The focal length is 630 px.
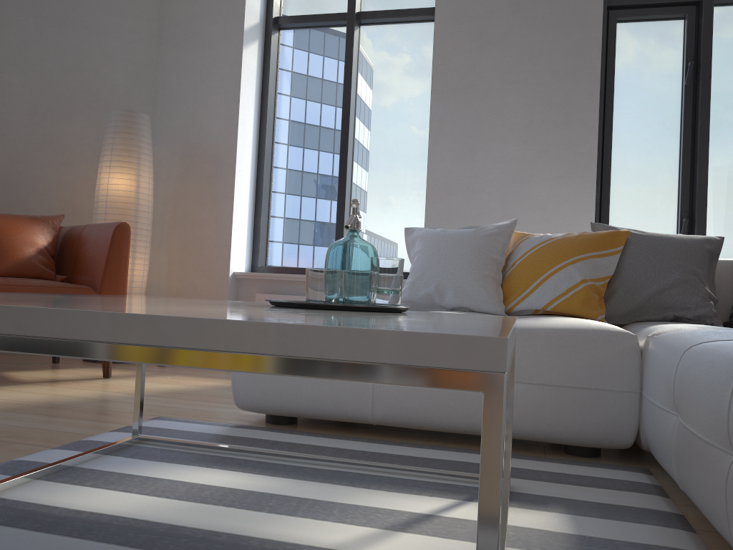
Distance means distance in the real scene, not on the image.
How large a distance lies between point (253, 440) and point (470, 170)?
2.45 metres

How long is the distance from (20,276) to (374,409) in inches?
80.9

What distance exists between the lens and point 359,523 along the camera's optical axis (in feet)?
4.25

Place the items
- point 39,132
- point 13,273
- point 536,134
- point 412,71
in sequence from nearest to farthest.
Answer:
point 13,273
point 536,134
point 39,132
point 412,71

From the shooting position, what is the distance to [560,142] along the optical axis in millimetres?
3777

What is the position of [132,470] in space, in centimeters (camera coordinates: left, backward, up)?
(59, -159, -49)

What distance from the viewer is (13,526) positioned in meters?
1.19

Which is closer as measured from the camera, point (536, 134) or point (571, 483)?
point (571, 483)

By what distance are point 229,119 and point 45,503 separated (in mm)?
3363

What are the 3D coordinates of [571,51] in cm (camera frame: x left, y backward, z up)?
(-122, -378, 133)

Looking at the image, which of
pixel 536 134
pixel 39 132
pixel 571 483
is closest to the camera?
pixel 571 483

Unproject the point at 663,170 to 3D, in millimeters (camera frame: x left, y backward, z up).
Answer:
(-1906, -4069, 672)

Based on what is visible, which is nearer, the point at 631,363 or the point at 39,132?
the point at 631,363

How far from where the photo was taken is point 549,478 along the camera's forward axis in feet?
5.64

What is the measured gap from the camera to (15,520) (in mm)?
1216

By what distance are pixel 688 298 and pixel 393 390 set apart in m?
1.26

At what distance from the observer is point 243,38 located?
431cm

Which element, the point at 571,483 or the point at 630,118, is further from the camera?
the point at 630,118

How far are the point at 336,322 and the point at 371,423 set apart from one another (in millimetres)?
1505

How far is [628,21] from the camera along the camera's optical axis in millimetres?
4160

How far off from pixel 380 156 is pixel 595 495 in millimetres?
3292

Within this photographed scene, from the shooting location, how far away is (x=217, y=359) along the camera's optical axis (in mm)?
653

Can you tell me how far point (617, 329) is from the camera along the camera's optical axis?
198 centimetres
